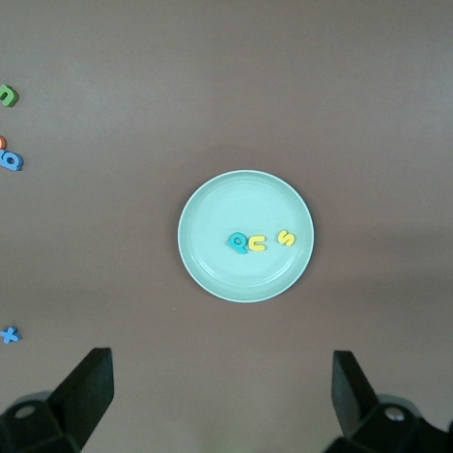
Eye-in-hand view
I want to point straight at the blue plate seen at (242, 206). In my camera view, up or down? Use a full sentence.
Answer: In this camera frame, the fingers aim at the blue plate seen at (242, 206) once they move up.
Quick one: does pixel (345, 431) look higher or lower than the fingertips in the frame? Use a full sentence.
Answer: In the frame, pixel (345, 431) appears lower than the fingertips.
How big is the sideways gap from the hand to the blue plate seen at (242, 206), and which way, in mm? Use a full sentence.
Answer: The TCP must translate sideways to align with the blue plate seen at (242, 206), by 3mm right.
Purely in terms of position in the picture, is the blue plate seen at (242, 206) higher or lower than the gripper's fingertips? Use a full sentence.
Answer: The blue plate seen at (242, 206) is higher in the picture.
